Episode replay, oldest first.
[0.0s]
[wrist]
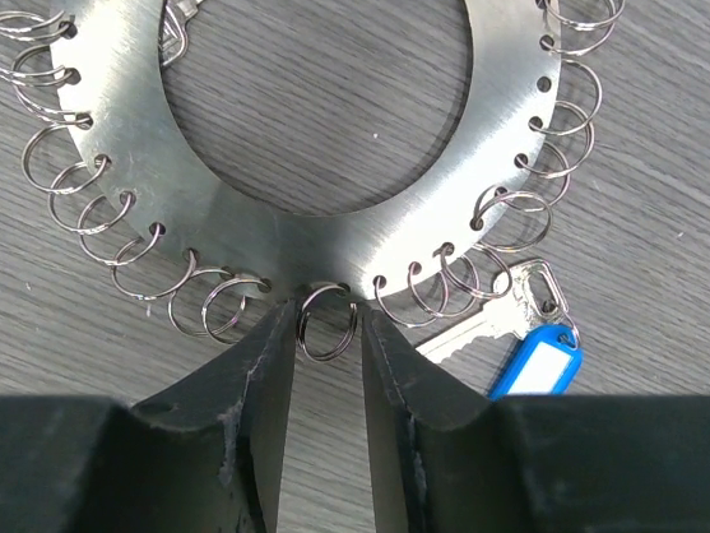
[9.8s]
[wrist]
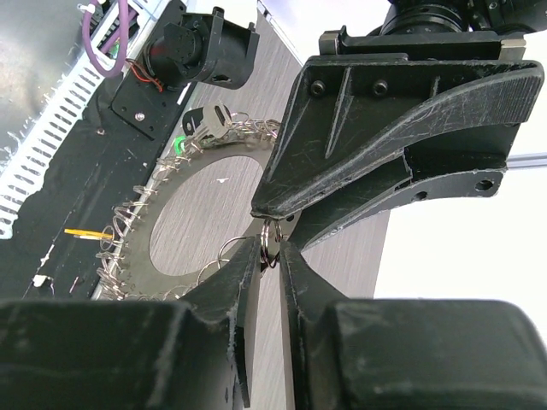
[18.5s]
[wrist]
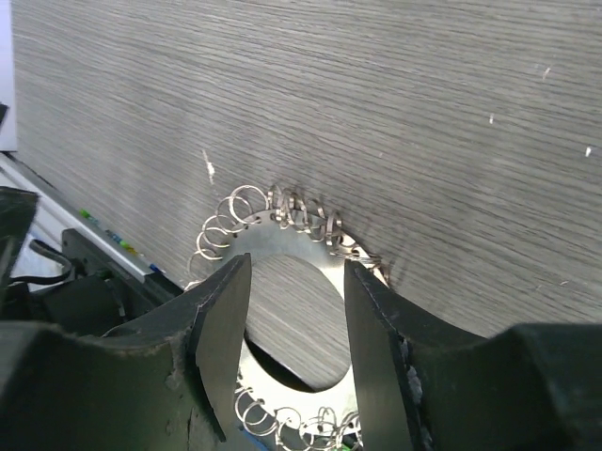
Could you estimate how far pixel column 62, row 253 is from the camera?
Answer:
14.9 inches
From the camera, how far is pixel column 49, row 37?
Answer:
13.2 inches
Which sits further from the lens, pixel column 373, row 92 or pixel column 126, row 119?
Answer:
pixel column 126, row 119
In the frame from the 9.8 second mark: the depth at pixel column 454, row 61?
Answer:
5.4 inches
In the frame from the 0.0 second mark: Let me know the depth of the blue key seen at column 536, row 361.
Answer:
6.4 inches
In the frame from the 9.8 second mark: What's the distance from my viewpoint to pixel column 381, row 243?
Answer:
37.7 inches
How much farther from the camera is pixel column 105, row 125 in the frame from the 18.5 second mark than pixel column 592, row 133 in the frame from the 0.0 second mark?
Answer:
5.9 inches
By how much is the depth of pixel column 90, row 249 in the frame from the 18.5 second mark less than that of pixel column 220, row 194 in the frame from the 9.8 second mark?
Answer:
7.3 inches
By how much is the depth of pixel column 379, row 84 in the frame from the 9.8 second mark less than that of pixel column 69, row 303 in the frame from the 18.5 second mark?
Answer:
5.1 inches
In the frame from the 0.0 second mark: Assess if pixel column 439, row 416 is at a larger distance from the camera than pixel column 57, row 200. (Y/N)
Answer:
N
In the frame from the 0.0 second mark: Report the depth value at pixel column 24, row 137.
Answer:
5.3 inches
